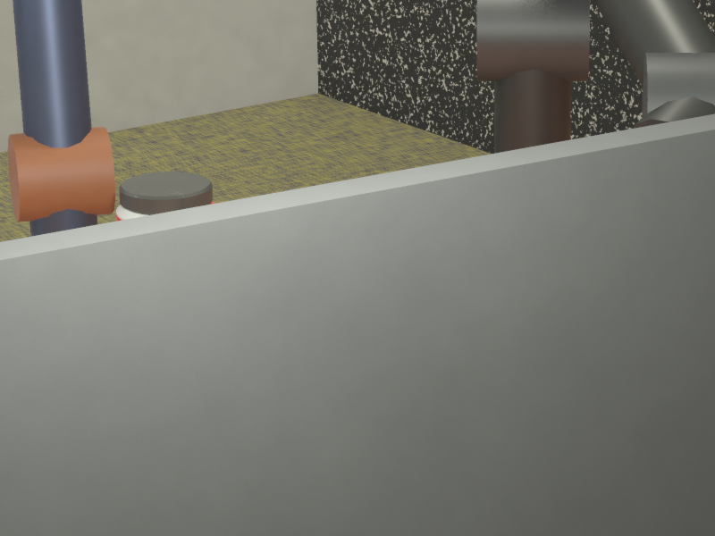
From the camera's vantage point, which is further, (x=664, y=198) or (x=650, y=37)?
(x=650, y=37)

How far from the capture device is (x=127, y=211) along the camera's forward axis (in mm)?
1857

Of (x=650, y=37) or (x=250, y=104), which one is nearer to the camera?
(x=650, y=37)

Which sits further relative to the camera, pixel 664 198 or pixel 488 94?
pixel 488 94

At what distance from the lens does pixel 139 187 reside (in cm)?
186.3

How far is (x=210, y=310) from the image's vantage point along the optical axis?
36.74 inches

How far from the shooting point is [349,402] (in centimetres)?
97.7

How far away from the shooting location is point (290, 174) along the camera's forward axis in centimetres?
528.4

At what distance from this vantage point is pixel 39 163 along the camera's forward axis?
75.72 inches

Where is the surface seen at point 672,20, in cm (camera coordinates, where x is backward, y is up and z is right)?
(-193.6, 19.5, 24.7)

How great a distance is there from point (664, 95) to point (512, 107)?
323 mm

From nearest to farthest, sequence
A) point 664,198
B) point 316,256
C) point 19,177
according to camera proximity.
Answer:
point 316,256
point 664,198
point 19,177

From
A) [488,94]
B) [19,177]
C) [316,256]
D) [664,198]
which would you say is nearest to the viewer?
[316,256]

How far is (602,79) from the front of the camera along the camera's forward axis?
198.80 inches

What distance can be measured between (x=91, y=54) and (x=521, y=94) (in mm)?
3483

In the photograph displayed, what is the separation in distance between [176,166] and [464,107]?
2.141ft

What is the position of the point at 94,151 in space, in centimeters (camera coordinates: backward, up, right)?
(-193.5, 9.1, -20.6)

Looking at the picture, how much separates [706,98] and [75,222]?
502mm

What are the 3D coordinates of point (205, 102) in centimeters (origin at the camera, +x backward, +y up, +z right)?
(-576.6, 38.7, -35.6)

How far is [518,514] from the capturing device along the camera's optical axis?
3.404 feet

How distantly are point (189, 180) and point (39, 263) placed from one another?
0.99m

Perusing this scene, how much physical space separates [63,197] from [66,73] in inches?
3.82

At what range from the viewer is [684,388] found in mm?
1066
